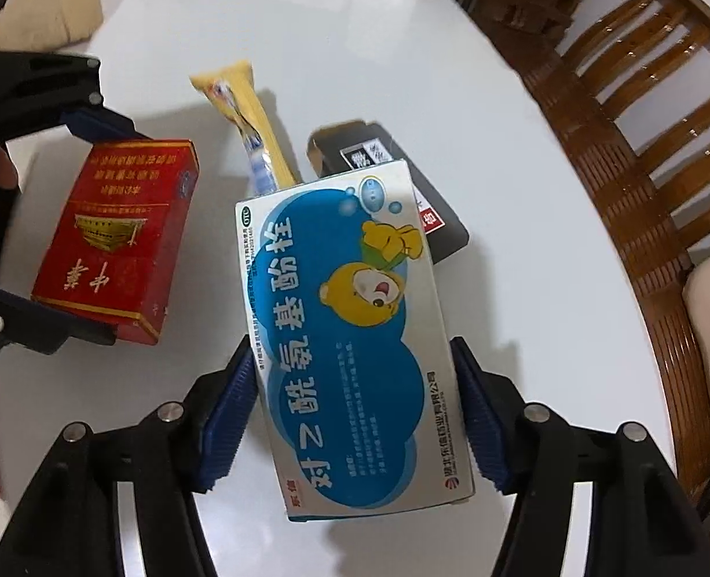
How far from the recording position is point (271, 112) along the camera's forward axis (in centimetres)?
22.6

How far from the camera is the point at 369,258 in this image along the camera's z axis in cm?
10.4

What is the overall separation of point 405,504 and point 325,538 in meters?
0.08

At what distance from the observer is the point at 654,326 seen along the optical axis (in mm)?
543

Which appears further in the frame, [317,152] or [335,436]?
[317,152]

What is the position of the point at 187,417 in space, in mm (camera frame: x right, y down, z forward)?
(-39, 31, 74)

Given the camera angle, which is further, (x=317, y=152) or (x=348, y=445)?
(x=317, y=152)

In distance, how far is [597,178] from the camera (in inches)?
26.68

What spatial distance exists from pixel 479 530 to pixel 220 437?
0.16 m

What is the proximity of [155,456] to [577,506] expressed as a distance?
235 mm

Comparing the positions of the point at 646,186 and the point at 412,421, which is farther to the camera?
the point at 646,186

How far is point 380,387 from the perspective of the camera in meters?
0.10

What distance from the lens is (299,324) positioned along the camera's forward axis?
0.10m

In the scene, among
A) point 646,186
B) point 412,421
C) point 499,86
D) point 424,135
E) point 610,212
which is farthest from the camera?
point 646,186

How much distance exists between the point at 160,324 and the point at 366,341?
0.255 ft

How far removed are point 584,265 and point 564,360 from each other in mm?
84

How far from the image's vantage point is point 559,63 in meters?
0.92

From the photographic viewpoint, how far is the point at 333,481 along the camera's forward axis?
9.4 centimetres

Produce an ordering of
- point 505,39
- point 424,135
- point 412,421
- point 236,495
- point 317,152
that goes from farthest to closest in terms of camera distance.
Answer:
point 505,39 → point 424,135 → point 317,152 → point 236,495 → point 412,421

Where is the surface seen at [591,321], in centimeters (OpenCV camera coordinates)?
(17.1, 2.8, 21.7)

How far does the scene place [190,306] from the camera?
16.8cm

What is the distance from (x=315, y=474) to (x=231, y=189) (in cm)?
16.4

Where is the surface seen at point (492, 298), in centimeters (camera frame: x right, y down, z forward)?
(8.4, 0.7, 20.6)
